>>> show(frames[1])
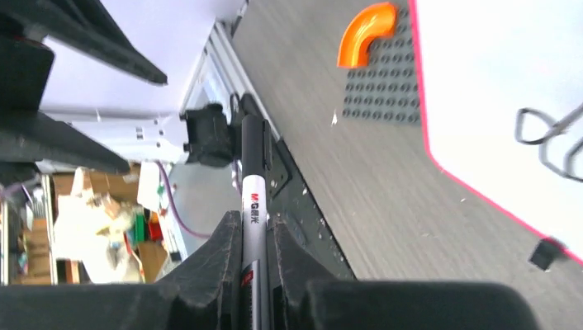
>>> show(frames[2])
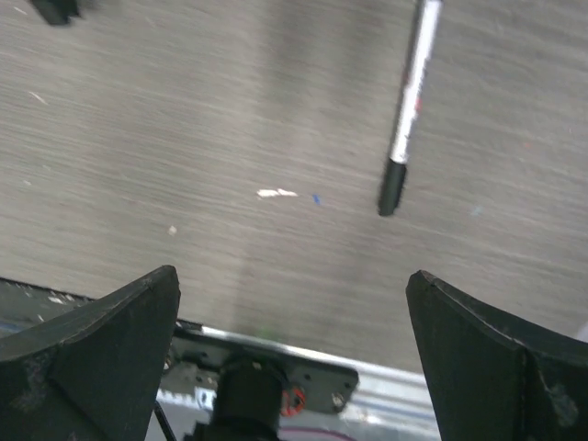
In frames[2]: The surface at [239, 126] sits 26.1 centimeters from the camera.
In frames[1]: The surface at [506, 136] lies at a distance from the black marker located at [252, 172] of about 18.3 centimeters.
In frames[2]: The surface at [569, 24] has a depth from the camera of 21.5 centimeters.
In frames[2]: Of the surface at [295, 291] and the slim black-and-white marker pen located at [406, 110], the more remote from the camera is the surface at [295, 291].
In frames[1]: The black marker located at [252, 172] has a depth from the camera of 15.6 centimeters.
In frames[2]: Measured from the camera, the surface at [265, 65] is 24.0 centimeters away.
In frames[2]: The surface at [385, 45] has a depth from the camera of 22.8 centimeters.
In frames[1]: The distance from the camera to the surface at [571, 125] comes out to 19.8 centimeters.
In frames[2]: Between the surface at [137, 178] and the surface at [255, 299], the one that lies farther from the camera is the surface at [255, 299].
